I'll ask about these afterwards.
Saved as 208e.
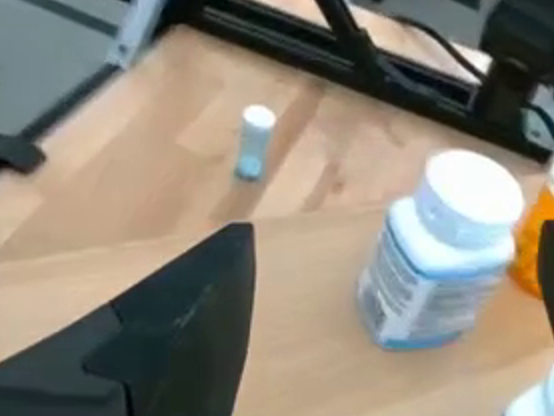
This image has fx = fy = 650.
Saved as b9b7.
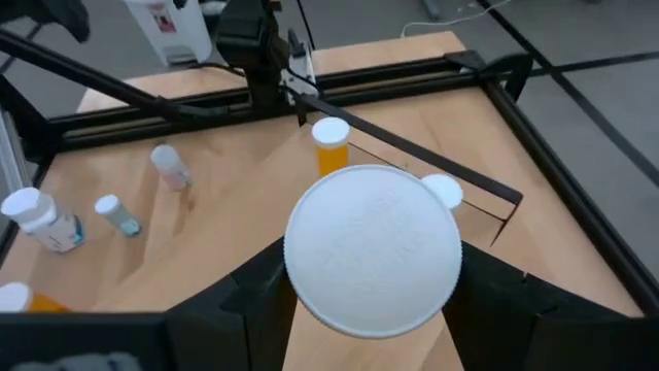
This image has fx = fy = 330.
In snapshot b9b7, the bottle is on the left.
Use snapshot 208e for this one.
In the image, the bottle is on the right.
